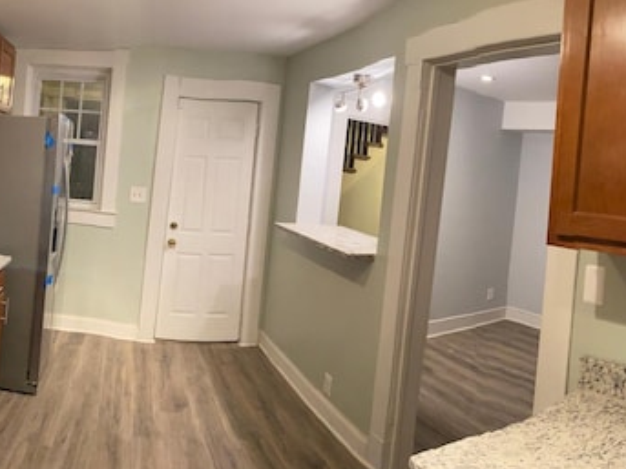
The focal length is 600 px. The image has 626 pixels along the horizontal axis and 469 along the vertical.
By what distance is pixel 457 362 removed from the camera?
4.70 metres

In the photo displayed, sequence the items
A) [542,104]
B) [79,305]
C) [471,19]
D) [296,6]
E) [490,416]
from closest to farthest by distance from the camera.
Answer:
[471,19]
[296,6]
[490,416]
[79,305]
[542,104]

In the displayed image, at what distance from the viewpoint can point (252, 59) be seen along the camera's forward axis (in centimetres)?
425

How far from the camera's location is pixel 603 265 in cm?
174

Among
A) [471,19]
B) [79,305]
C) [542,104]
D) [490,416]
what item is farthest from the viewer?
[542,104]

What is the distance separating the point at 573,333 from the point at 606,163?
0.81m

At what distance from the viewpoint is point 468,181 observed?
5.47m

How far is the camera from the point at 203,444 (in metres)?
2.80

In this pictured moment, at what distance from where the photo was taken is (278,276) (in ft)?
13.7

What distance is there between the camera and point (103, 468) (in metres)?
2.43

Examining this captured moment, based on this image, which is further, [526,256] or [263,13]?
[526,256]

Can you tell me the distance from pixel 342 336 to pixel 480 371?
1.80 m

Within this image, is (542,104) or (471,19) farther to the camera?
(542,104)

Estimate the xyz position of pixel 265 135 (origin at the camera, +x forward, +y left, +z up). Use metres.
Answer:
(4.32, 0.35, 0.71)

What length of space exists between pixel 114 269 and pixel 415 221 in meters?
2.51

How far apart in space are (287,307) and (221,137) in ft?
4.33

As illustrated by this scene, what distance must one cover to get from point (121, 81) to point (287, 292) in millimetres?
1877

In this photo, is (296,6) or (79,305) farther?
(79,305)

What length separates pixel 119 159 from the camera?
4.15 meters

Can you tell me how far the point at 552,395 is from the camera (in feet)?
6.07

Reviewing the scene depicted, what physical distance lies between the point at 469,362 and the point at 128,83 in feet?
10.7

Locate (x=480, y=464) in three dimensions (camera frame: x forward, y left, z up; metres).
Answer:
(1.25, -0.33, -0.46)

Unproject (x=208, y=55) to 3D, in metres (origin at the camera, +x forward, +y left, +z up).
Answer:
(4.19, 0.74, 1.26)
